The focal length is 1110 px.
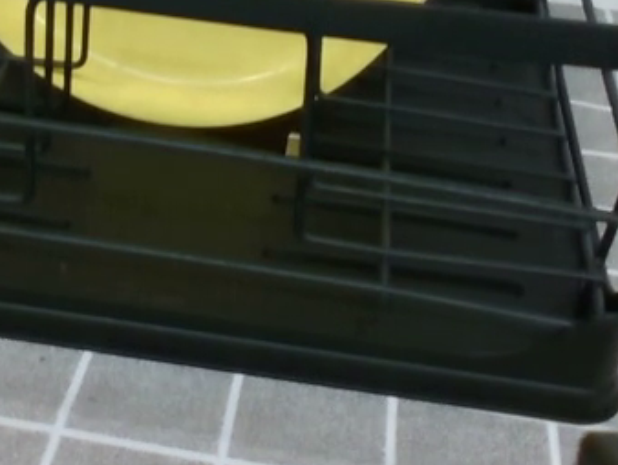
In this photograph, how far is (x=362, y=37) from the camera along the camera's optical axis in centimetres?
30.1

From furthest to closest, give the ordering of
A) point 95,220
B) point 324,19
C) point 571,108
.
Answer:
point 571,108, point 95,220, point 324,19

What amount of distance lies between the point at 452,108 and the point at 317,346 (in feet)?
0.47

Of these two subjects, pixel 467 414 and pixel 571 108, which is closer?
pixel 467 414

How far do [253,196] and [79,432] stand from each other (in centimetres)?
11.1

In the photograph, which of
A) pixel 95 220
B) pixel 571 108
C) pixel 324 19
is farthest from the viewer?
pixel 571 108

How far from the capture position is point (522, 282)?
1.230ft

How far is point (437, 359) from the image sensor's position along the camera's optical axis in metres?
0.35

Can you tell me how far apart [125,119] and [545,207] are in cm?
16.7

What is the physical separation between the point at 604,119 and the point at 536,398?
17.9 centimetres

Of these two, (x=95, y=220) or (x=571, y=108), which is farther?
(x=571, y=108)

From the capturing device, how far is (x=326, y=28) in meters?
0.30

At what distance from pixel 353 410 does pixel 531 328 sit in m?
0.06

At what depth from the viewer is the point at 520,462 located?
1.114 feet

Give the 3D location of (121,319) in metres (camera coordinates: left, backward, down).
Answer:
(0.059, -0.345, 0.027)

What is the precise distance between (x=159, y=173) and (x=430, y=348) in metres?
0.12

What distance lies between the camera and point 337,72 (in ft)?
1.36

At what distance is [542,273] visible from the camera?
1.236 ft

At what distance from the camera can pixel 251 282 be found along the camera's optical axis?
0.36 meters

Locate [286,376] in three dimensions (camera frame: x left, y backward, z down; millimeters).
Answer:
(7, -350, 45)

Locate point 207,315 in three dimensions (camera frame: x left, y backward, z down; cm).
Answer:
(3.2, -34.8, 2.6)

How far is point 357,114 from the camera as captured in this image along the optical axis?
1.441ft
